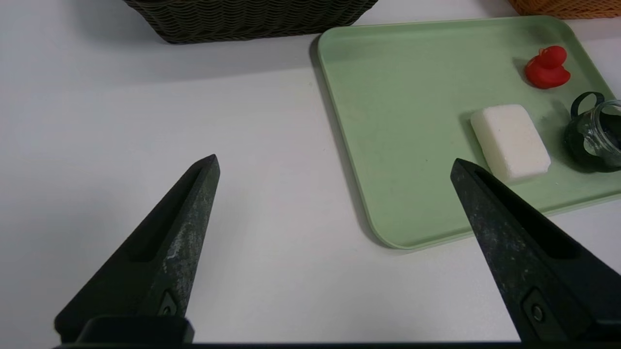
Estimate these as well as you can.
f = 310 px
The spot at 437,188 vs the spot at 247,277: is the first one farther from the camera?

Yes

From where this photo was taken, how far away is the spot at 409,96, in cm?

36.6 centimetres

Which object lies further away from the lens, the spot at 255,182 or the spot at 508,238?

The spot at 255,182

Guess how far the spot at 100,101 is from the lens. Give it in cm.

30.6 centimetres

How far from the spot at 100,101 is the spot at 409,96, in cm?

33.0 centimetres

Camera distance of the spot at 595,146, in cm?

33.4 centimetres

